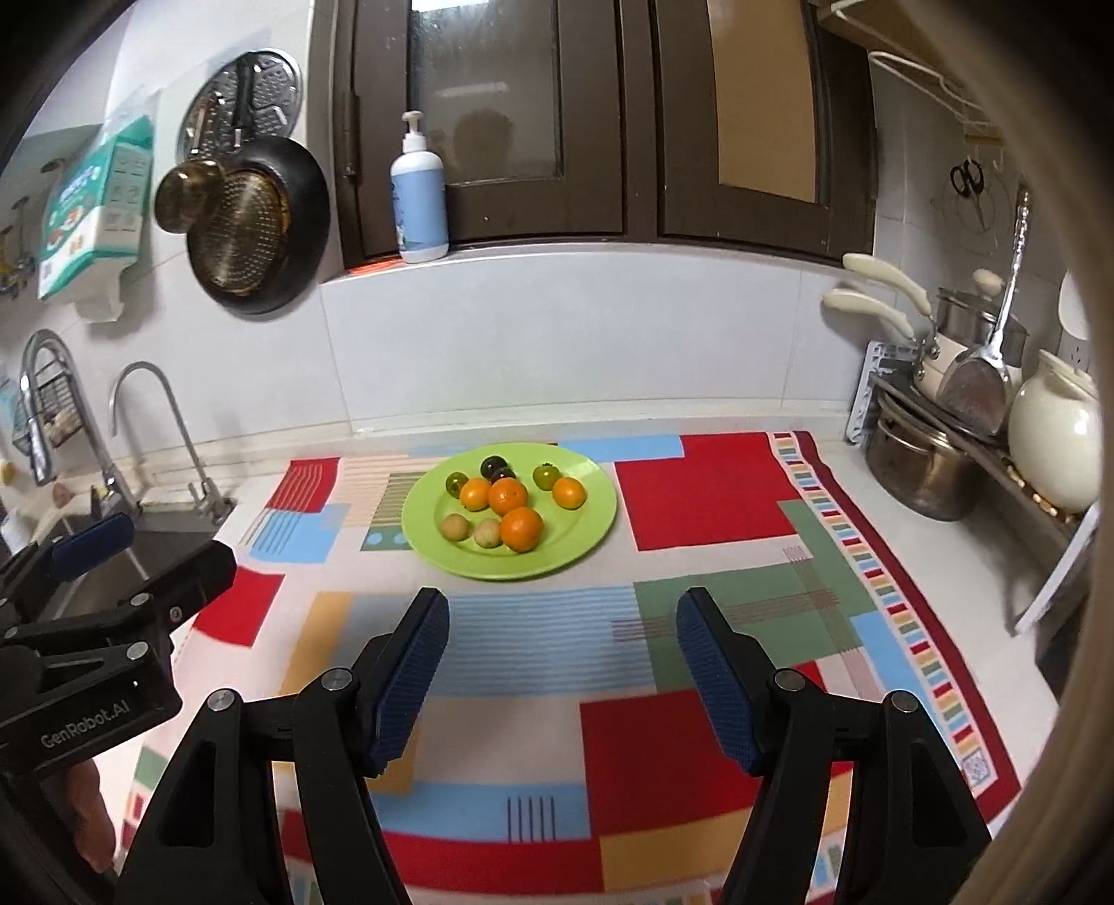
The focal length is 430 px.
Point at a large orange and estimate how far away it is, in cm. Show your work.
Pixel: (520, 529)
Opposite edges: (516, 551), (525, 507)
Size in the image = √((525 − 516)² + (551 − 507)²) = 45 px
Actual size ≈ 4.0 cm
Distance = focal length × actual size ÷ size in the image = 430 × 4.0 ÷ 45 = 38.2 cm
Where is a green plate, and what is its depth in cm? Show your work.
Pixel: (574, 532)
Opposite edges: (402, 511), (615, 511)
Size in the image = 615 − 402 = 213 px
Actual size ≈ 21.6 cm
Distance = focal length × actual size ÷ size in the image = 430 × 21.6 ÷ 213 = 43.6 cm
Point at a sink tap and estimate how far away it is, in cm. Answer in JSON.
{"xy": [210, 504], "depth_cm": 44.0}
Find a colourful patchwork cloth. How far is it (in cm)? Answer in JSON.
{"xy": [562, 768], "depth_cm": 22.6}
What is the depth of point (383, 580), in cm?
36.4
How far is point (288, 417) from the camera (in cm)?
50.1
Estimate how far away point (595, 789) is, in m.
0.21
